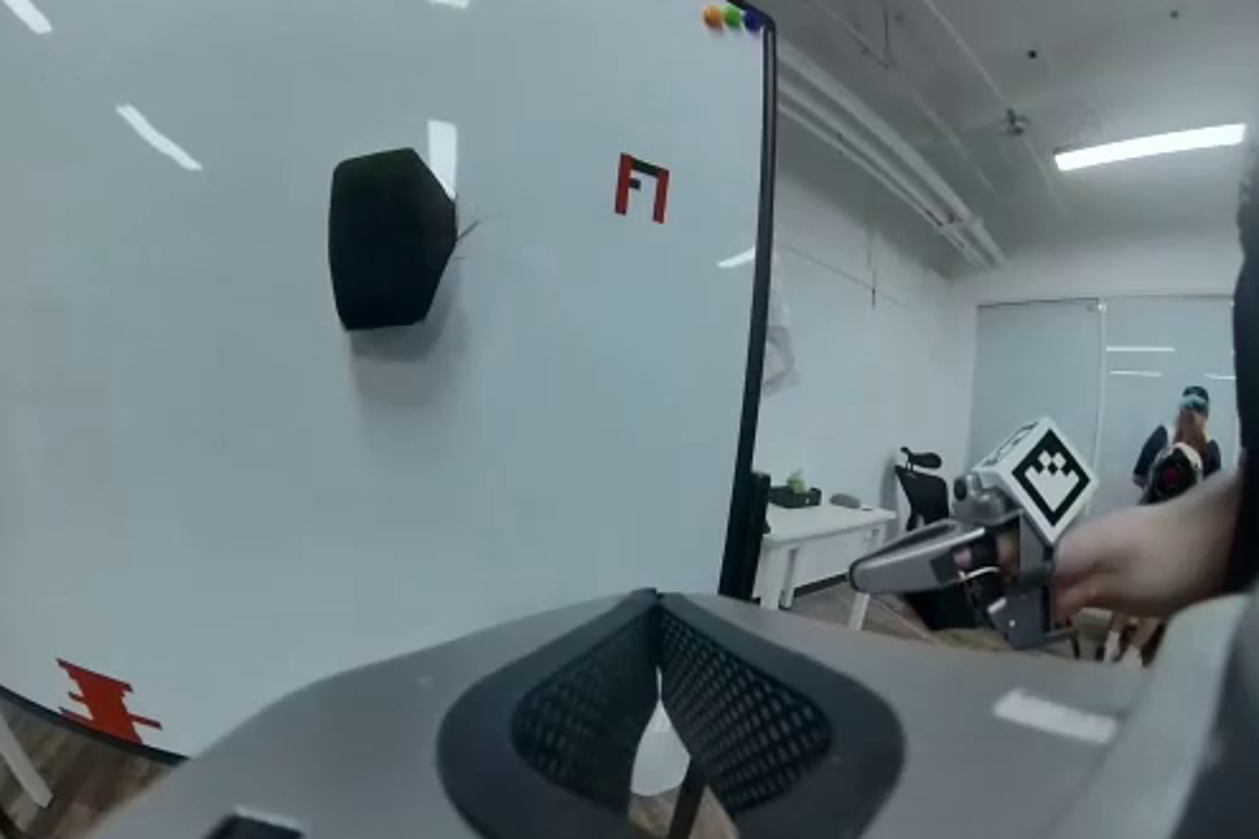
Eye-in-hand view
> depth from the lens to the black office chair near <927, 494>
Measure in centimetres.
246.4
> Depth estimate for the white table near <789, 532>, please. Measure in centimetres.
147.0
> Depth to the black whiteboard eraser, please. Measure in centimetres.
20.0
